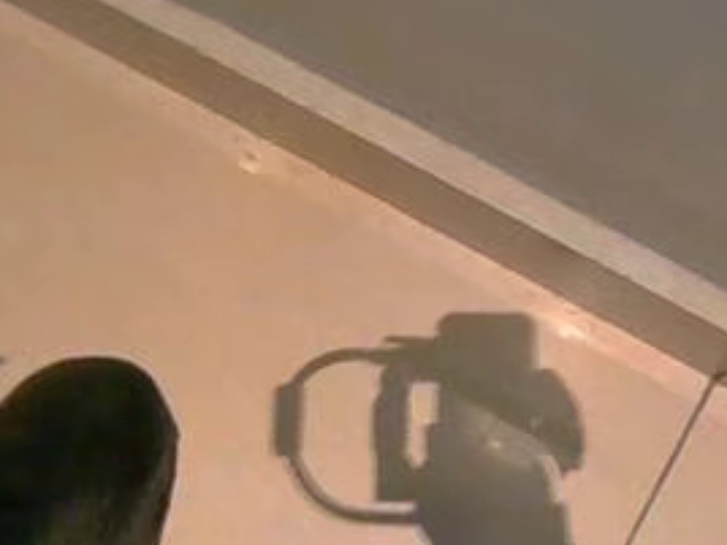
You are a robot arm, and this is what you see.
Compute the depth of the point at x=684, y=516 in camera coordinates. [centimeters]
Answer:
65.4
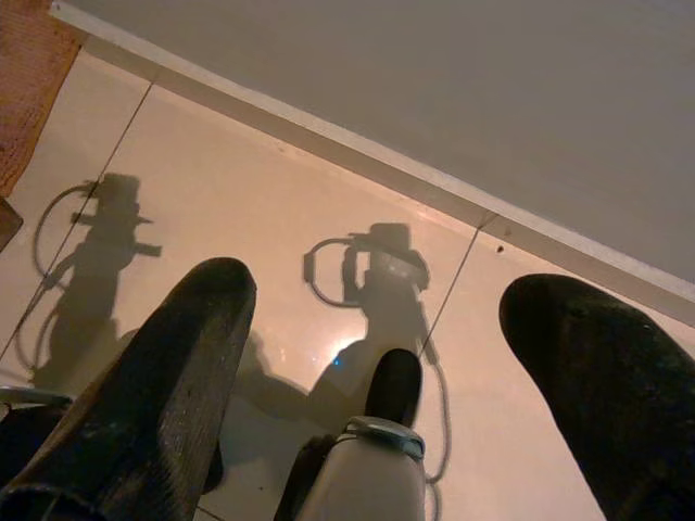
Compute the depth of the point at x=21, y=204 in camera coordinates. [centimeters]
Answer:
71.0
